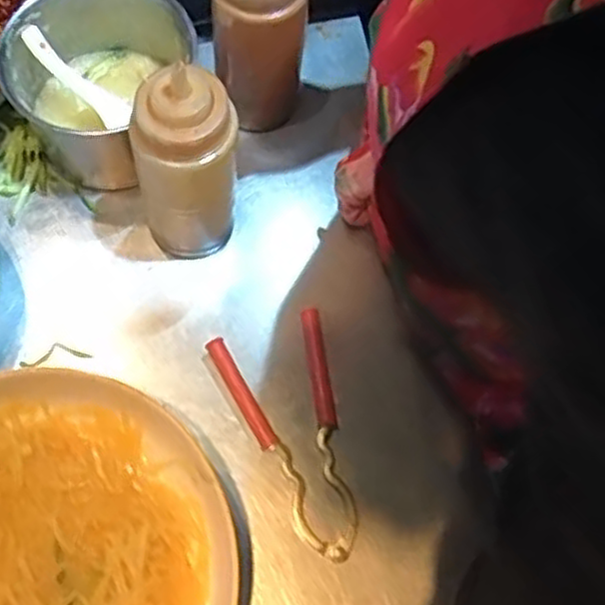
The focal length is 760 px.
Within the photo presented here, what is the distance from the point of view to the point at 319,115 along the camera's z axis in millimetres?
628

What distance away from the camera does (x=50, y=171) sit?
1.898 feet

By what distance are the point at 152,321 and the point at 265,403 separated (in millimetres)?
97

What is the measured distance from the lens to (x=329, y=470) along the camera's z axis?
0.523 metres

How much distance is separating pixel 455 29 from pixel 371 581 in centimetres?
36.2

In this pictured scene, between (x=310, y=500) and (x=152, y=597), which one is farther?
(x=310, y=500)

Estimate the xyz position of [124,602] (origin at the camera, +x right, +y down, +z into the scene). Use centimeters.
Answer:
(-10.4, 17.3, 45.4)

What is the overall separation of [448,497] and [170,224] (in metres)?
0.262

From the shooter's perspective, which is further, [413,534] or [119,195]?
[119,195]

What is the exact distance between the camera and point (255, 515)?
0.514 metres

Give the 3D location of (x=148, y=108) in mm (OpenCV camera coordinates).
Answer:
(-90, -113, 429)

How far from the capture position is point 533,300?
0.235 meters

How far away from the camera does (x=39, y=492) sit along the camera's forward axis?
0.474 meters

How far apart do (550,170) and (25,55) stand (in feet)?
1.485

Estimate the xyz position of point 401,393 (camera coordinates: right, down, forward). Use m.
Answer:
(0.068, 0.062, 0.551)

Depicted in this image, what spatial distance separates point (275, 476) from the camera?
0.521 metres

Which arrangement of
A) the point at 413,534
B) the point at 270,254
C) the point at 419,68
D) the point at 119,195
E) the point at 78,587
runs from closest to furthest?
the point at 419,68 → the point at 78,587 → the point at 413,534 → the point at 119,195 → the point at 270,254

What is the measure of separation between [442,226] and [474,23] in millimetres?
70

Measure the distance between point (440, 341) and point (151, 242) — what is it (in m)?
0.225

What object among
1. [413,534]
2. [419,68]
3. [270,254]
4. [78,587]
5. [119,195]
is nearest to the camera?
[419,68]

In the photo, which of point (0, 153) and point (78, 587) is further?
point (0, 153)

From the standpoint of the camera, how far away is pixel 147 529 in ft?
1.547

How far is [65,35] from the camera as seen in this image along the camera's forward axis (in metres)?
0.578
